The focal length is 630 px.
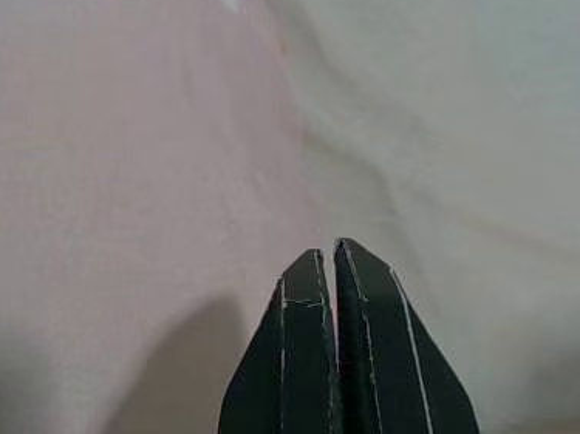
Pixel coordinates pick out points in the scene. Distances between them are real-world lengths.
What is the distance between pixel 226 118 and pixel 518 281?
16.7 centimetres

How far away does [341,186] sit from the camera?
0.989ft

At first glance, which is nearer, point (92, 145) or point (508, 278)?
point (92, 145)

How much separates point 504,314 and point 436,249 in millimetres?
39

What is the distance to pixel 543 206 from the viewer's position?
1.000ft

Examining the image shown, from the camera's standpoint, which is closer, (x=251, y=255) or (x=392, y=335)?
(x=392, y=335)

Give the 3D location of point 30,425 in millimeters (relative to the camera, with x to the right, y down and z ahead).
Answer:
(-46, 37, 111)

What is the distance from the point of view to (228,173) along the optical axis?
168 mm

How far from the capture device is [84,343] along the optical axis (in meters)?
0.122

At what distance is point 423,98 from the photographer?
0.332 metres

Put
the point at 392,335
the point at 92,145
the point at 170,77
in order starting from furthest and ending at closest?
the point at 170,77 > the point at 92,145 > the point at 392,335

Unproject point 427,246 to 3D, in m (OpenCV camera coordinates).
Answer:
(0.062, 0.013, 0.290)

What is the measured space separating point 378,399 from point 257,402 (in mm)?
15

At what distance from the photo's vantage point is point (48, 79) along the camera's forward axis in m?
0.145

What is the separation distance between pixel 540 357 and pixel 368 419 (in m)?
0.218

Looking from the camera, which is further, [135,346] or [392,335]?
[135,346]

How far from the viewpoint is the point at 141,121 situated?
0.154 meters

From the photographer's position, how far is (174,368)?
0.130 meters

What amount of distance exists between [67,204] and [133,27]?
0.203ft

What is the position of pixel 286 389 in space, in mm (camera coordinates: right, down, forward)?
(0, 21, 77)

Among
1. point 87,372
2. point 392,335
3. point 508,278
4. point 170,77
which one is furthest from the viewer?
point 508,278

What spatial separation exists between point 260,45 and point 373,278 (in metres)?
0.147

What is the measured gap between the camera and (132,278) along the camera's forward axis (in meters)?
0.133
